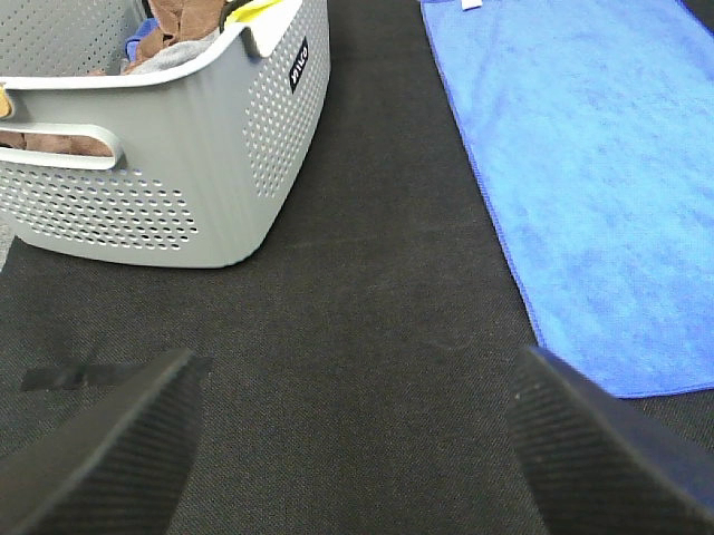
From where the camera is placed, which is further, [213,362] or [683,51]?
[683,51]

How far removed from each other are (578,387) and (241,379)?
0.330 metres

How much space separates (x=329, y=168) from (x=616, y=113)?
29.8 cm

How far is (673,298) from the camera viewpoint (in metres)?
0.425

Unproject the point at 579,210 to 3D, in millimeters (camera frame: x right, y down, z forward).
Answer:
(197, -29, 485)

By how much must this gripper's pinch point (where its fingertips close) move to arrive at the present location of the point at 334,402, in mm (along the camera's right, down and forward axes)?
(-14, 79, 261)

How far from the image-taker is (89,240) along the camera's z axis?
0.453 m

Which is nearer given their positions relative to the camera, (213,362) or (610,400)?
(610,400)

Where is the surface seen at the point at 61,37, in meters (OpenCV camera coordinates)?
(-0.287, -0.202, 0.544)

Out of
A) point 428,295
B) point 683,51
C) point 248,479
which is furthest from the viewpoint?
point 683,51

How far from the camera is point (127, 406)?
0.296ft

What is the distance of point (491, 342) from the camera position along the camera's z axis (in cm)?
40.6

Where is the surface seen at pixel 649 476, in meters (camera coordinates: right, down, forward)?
(0.038, 0.030, 0.072)

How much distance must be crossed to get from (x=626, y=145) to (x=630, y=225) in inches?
4.11

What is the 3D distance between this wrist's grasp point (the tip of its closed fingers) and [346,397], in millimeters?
274

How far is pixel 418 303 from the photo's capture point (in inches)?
16.97

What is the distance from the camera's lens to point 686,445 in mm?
80

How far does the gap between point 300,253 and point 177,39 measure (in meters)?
0.308

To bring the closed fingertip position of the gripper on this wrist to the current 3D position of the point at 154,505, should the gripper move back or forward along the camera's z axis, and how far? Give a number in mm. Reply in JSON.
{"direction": "back", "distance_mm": 24}

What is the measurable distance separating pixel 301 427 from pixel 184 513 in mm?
86

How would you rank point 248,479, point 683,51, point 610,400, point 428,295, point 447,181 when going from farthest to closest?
point 683,51 > point 447,181 > point 428,295 > point 248,479 > point 610,400

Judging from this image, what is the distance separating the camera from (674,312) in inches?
16.37

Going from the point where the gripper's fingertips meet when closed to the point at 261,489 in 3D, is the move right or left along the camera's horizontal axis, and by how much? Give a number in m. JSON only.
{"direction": "left", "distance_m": 0.058}

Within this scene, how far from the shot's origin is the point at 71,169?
1.271 feet

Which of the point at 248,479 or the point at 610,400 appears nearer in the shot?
the point at 610,400

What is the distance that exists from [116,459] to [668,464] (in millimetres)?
77

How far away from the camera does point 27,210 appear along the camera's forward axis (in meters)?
0.438
